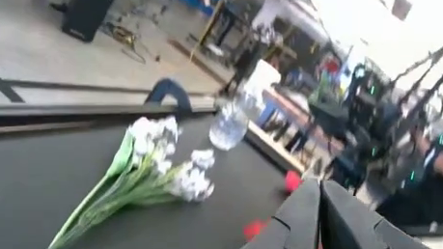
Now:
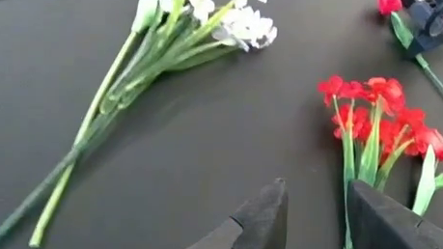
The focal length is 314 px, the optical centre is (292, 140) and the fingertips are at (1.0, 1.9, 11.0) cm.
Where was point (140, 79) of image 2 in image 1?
[115, 204]
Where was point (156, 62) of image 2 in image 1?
[126, 195]
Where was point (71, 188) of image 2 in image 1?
out of view
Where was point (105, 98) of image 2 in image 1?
[84, 214]
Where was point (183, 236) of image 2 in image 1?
out of view
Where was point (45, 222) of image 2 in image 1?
out of view
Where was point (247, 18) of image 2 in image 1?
[194, 176]
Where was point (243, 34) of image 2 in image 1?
[189, 187]
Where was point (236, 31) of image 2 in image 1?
[184, 185]
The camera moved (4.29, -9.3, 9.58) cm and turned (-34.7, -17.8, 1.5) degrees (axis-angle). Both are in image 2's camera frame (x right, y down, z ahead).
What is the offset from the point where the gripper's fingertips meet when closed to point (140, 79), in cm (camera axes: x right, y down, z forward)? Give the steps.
In image 1: (115, 204)
Lens distortion: small
With the camera's turn undone = (115, 204) rotated by (34.7, 17.8, -1.5) degrees = (222, 11)
Parallax in x = 222 − 140 = 82 px
Pixels from centre = 222 − 292 = -70 px
Depth = (focal length × move right − pixels from centre × move ahead) / parallax = (314 × 4.29 − (-70) × 9.58) / 82 = (1347.06 − (-670.6)) / 82 = 2017.66 / 82 = 24.6 cm
Right of the camera ≈ -12.0 cm
Down from the camera ≈ -4.9 cm
Offset = (right, down, depth) − fingertips = (-12.0, -4.9, 24.6) − (1.0, 1.9, 11.0) = (-13.0, -6.8, 13.6) cm
Between the fingers? no
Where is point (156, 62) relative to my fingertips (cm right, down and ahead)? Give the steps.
In image 1: (126, 195)
Lens distortion: small
With the camera's turn undone = (126, 195) rotated by (34.7, 17.8, -1.5) degrees = (230, 1)
Parallax in x = 230 − 156 = 74 px
Pixels from centre = 230 − 292 = -62 px
Depth = (focal length × move right − pixels from centre × move ahead) / parallax = (314 × 4.29 − (-62) × 9.58) / 74 = (1347.06 − (-593.96)) / 74 = 1941.02 / 74 = 26.2 cm
Right of the camera = (x − centre x) × depth / focal length = (156 − 292) × 26.2 / 314 = -11.3 cm
Down from the camera = (y − centre y) × depth / focal length = (62 − 140) × 26.2 / 314 = -6.5 cm
Offset = (right, down, depth) − fingertips = (-11.3, -6.5, 26.2) − (1.0, 1.9, 11.0) = (-12.3, -8.4, 15.2) cm
Between the fingers? no
